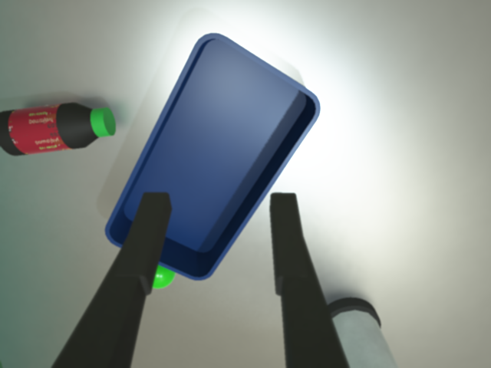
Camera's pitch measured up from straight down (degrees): 23
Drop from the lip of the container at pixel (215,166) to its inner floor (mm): 51
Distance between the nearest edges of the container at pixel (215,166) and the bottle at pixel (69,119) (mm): 37
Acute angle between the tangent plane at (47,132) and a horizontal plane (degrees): 3
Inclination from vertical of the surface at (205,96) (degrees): 90
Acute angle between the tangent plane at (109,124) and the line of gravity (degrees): 0
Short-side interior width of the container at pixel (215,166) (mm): 124
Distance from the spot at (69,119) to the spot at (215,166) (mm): 160
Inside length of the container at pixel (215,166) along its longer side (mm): 244
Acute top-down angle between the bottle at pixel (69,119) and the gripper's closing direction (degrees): 7
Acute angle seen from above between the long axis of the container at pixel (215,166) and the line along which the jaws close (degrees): 59
